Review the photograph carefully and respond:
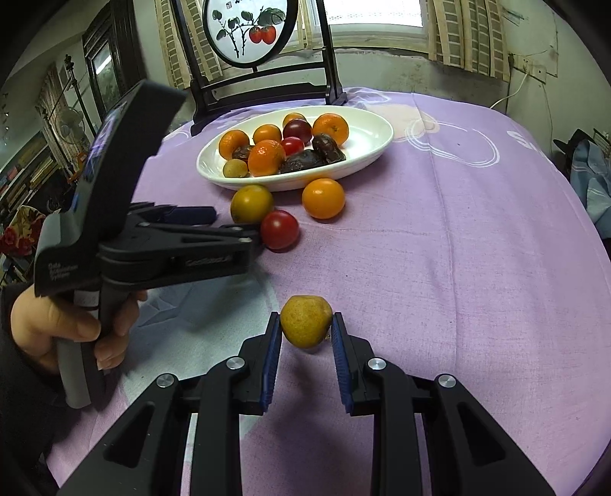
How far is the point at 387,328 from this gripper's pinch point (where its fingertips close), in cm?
4.9

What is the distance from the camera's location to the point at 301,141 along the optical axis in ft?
0.854

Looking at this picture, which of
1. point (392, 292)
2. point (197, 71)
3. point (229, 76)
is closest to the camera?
point (392, 292)

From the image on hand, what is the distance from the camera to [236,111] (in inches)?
19.84

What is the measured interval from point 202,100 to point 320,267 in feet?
1.925

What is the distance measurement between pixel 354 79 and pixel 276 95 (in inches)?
25.81

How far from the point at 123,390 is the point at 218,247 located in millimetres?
148

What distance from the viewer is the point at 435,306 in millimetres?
137

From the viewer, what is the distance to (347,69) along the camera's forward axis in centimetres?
78.4

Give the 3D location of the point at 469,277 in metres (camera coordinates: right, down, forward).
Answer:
(0.120, 0.013, 0.143)

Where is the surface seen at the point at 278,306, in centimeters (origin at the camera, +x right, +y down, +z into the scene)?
(-1.9, 3.1, 15.7)

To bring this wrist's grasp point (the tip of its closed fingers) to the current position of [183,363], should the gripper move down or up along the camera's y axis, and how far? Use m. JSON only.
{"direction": "down", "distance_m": 0.036}

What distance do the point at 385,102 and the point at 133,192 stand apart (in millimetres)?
478

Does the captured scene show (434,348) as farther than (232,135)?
No

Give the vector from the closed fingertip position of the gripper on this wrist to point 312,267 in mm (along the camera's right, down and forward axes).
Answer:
(3, -31, 45)

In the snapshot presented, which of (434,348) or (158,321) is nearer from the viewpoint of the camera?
(434,348)

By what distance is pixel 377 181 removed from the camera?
230 millimetres

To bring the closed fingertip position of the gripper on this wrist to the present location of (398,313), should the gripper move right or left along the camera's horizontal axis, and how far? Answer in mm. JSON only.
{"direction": "right", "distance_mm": 57}

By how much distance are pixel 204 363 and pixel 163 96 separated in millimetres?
158

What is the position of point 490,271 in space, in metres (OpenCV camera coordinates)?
(0.141, 0.009, 0.140)

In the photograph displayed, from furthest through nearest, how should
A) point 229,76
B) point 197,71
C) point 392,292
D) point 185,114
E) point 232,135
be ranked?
1. point 185,114
2. point 229,76
3. point 197,71
4. point 232,135
5. point 392,292

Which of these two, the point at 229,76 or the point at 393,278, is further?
the point at 229,76

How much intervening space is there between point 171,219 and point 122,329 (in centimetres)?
10.5

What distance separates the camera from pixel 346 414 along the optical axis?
0.106 m

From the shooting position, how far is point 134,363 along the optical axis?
0.137m

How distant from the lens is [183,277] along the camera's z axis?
0.350 feet

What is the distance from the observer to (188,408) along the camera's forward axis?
0.061 meters
